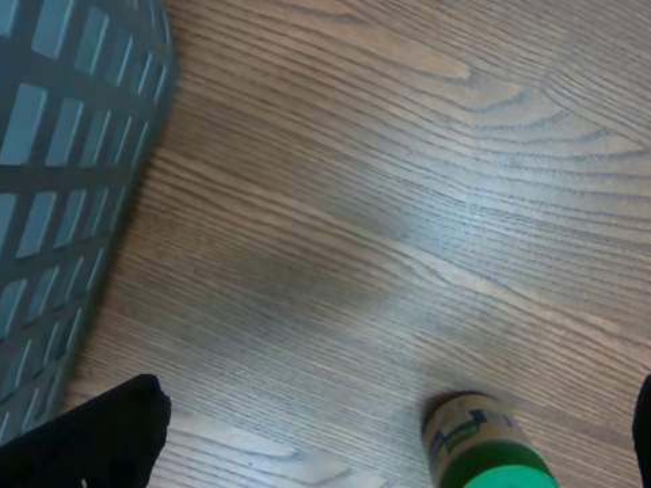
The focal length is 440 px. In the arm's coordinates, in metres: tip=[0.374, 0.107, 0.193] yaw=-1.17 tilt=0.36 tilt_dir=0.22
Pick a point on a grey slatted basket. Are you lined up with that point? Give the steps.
Grey slatted basket: at (60, 65)
Spot straight below the gripper: (358, 266)
Gap right in the picture: about -0.104 m
Gap up in the picture: about 0.088 m
Picture right, in the arm's axes = (cos(yaw), sin(yaw)) = (cos(-1.17), sin(-1.17)) = (0.390, -0.921)
Picture up, in the arm's axes = (-sin(yaw), cos(yaw)) = (0.921, 0.390)
Move = gap right * picture right + gap up * picture up = -0.104 * (0.390, -0.921) + 0.088 * (0.921, 0.390) = (0.040, 0.130) m
New position = tip + move = (0.374, 0.107) + (0.040, 0.130) = (0.414, 0.237) m
Length of the move = sqrt(0.040^2 + 0.130^2) = 0.136 m
Lined up (within 0.02 m)? 0.136 >= 0.02, so no
